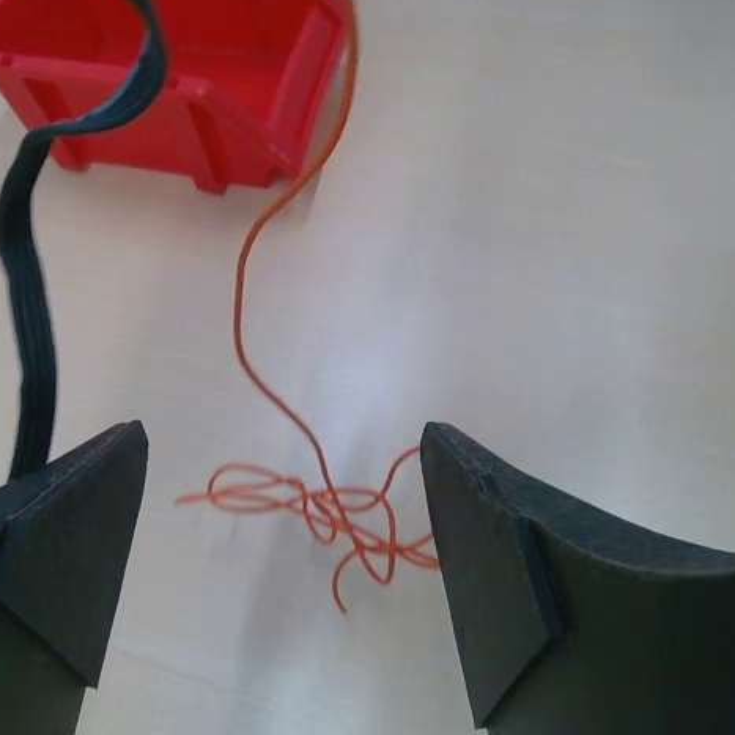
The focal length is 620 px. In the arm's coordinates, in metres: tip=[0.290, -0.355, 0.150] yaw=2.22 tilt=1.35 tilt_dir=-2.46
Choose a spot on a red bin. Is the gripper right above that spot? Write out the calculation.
Red bin: pixel (255, 46)
Going straight down, the gripper lands at: (334, 537)
Offset right in the image ≈ -0.041 m
Offset up in the image ≈ 0.298 m
Image right, in the arm's axes = (cos(yaw), sin(yaw)) = (cos(2.22), sin(2.22)) = (-0.605, 0.797)
Image up, in the arm's axes = (-sin(yaw), cos(yaw)) = (-0.797, -0.605)
Move = offset right × image right + offset up × image up = -0.041 × (-0.605, 0.797) + 0.298 × (-0.797, -0.605) = (-0.213, -0.213) m
Goal = tip + move = (0.290, -0.355) + (-0.213, -0.213) = (0.077, -0.568) m
Length of the move = √((-0.213)² + (-0.213)²) = 0.301 m
Lined up (within 0.02 m)? 0.301 ≥ 0.02, so no
